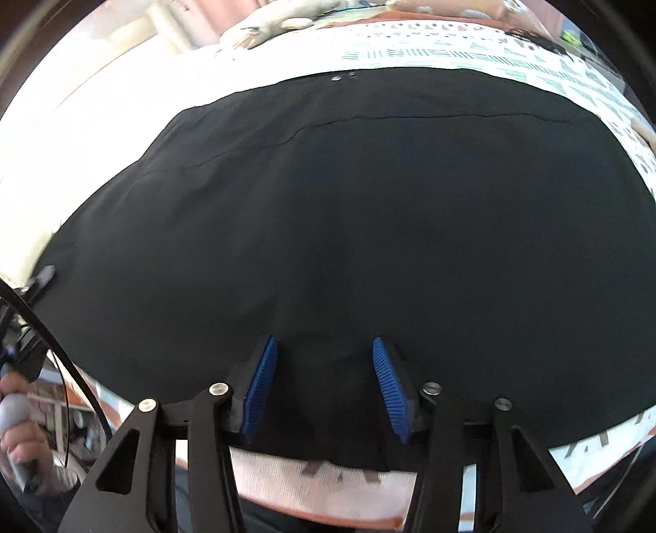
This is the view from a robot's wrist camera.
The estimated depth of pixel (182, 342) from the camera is 5 inches.
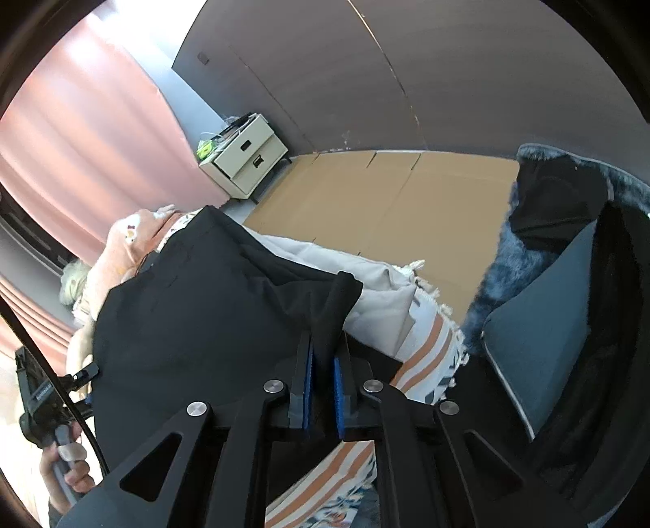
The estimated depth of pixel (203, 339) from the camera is 6 inches.
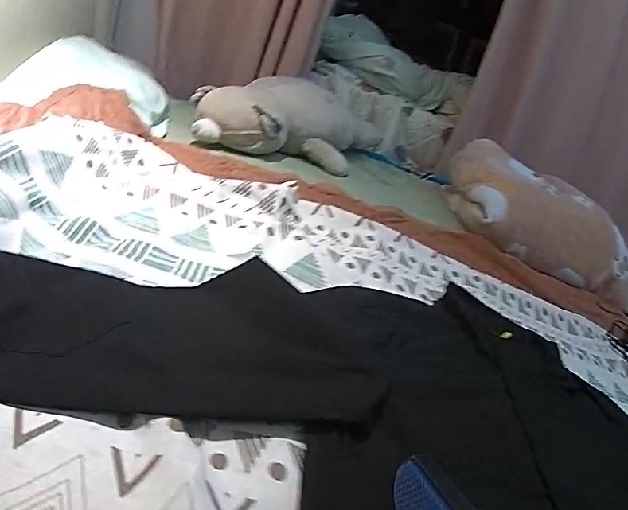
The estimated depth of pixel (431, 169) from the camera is 65 inches.
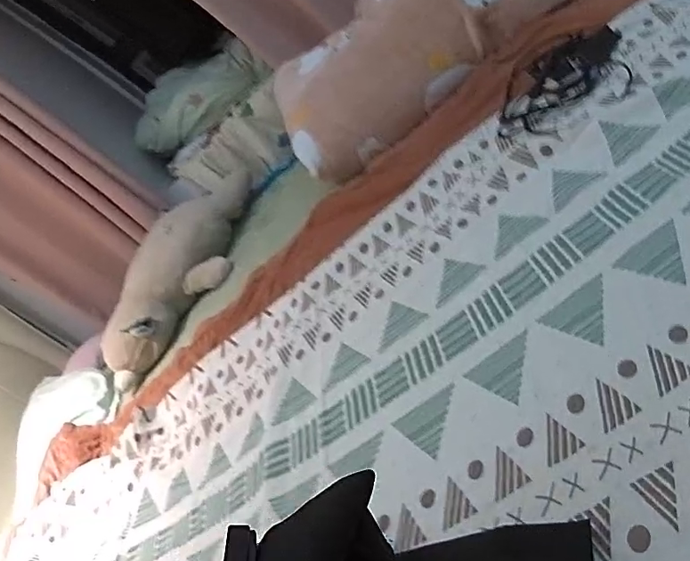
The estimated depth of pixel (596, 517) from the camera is 10 inches.
